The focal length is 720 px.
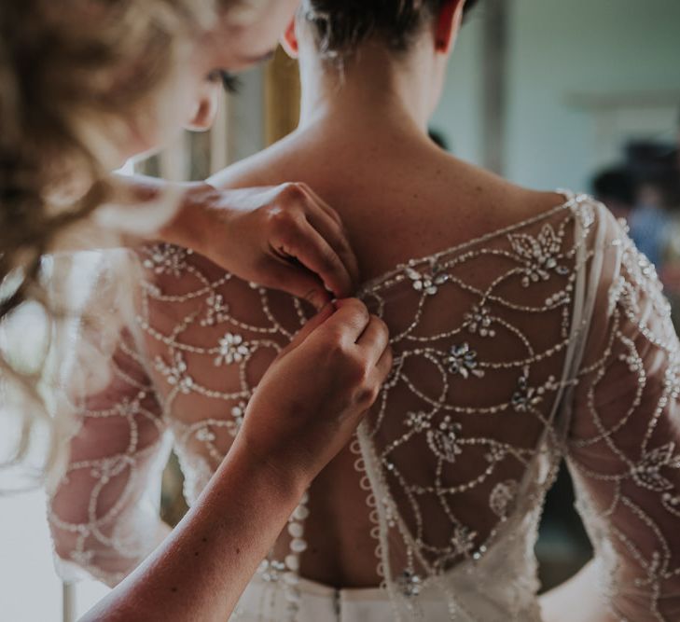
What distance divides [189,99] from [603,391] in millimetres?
559

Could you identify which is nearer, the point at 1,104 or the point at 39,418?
the point at 1,104

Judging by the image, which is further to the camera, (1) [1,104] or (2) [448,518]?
(2) [448,518]

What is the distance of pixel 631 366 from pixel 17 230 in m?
0.66

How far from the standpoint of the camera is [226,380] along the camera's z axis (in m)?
0.88

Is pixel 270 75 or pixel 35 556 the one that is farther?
pixel 270 75

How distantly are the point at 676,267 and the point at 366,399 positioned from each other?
4.26 metres

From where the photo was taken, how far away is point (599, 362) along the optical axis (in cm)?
83

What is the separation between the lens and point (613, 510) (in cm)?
91

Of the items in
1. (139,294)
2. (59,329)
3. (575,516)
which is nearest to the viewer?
(59,329)

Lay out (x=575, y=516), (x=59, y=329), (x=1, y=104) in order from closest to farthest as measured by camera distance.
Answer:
(x=1, y=104)
(x=59, y=329)
(x=575, y=516)

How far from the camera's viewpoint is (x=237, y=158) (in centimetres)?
260

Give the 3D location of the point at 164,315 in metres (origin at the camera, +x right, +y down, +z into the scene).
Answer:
(-0.21, 0.01, 0.88)

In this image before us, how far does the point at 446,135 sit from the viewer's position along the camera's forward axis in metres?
5.57

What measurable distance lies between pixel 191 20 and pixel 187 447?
57 centimetres

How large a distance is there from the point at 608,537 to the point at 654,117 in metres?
5.44

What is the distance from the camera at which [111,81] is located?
20.3 inches

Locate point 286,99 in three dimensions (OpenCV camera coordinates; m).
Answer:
(-0.16, -0.66, 2.24)

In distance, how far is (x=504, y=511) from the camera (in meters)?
0.90

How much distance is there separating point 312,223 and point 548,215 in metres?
0.29

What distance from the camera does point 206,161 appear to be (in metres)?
2.46

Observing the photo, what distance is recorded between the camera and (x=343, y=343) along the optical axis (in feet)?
2.15

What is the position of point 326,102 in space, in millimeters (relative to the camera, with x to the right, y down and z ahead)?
(-16, -260, 900)
